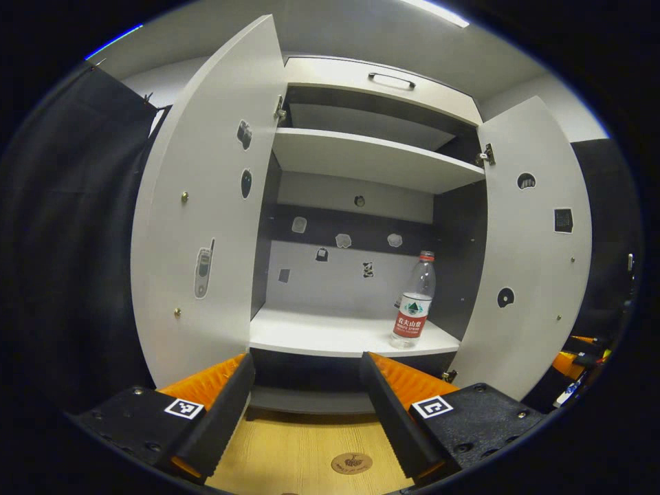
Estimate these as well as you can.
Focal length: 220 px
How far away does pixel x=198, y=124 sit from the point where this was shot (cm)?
Roughly 12.2 centimeters.

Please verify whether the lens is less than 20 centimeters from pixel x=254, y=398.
No

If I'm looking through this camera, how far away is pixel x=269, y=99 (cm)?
It's roughly 27.1 centimeters from the lens.

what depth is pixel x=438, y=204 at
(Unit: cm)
65.1 centimeters, roughly.

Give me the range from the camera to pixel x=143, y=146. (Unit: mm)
The camera is 620 millimeters from pixel x=143, y=146.

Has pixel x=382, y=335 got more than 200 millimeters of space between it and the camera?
Yes

